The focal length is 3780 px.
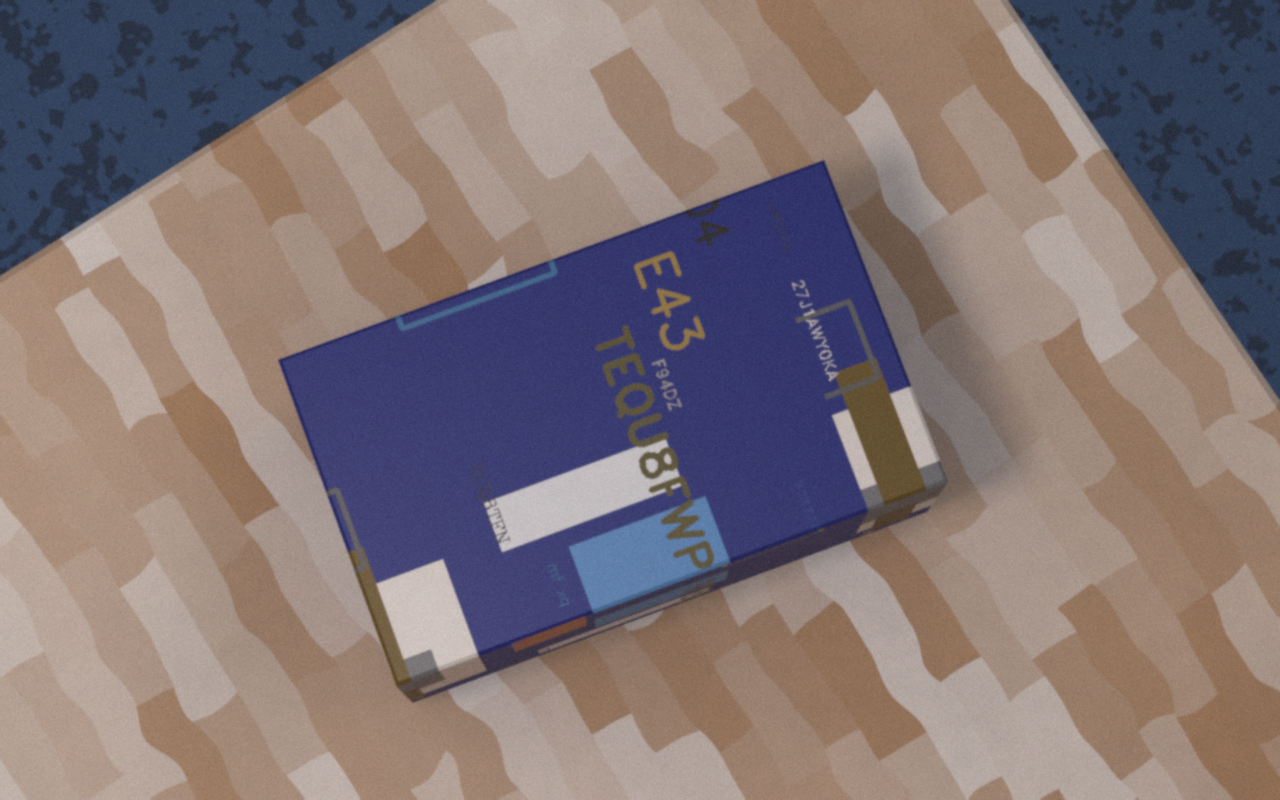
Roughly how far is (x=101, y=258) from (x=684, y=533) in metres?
0.166

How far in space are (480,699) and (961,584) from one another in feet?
0.376

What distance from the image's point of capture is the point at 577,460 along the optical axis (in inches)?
32.21

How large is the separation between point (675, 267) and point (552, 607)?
7.9 cm

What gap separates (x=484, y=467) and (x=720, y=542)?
54 millimetres

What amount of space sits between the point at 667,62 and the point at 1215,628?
0.184 metres

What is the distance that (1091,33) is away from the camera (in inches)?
69.00

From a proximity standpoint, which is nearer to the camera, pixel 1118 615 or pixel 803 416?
pixel 803 416

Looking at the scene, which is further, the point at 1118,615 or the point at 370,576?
the point at 1118,615

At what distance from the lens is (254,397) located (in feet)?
2.897

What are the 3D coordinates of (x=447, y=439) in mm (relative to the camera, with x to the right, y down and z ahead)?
(-42, 9, 819)

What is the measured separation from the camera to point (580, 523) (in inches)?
32.14

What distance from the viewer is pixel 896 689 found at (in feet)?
2.867

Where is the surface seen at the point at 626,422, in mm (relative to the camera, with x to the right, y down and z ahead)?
(-3, 5, 819)

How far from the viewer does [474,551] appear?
815 mm

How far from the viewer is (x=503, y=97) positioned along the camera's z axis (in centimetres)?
89.3

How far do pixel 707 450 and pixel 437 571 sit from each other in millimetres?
64

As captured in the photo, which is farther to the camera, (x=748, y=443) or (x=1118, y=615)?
(x=1118, y=615)

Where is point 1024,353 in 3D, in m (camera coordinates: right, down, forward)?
(0.090, -0.011, 0.885)

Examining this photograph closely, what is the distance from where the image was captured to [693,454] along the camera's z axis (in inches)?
32.22

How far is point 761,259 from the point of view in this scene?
82.4 centimetres
